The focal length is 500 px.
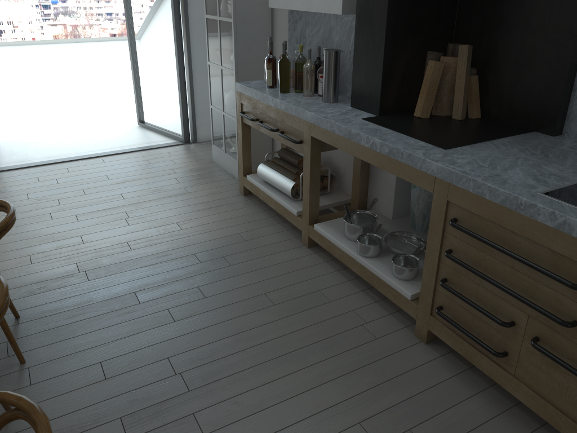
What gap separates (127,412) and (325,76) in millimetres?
2275

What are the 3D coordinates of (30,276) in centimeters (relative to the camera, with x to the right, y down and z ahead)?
(-162, 47, 315)

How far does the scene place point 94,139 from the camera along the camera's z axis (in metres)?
5.84

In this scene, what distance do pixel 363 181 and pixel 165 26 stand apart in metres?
20.9

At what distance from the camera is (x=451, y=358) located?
8.16 feet

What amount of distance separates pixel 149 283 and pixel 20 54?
6614 mm

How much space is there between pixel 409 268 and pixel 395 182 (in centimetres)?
79

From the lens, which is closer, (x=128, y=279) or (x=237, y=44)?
(x=128, y=279)

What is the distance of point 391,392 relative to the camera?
228 cm

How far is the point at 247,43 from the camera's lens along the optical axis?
425cm

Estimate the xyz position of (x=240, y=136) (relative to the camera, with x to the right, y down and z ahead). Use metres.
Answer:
(-0.40, -0.54, 4.15)

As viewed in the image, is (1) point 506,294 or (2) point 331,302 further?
(2) point 331,302

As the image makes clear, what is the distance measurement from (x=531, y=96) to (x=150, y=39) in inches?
862

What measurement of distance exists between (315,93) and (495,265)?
197 cm

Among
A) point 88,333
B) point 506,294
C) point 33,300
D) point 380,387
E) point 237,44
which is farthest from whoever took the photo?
point 237,44

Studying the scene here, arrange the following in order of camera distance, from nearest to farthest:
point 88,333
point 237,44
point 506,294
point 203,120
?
point 506,294, point 88,333, point 237,44, point 203,120

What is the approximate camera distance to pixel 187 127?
18.6 feet

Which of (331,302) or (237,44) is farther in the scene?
(237,44)

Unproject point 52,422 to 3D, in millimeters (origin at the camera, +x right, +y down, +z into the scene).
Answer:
(-997, 934, 2112)

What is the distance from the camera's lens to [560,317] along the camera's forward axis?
1874mm

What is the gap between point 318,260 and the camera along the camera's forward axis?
3354 mm

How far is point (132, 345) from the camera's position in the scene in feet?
8.40

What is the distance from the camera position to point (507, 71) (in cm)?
282
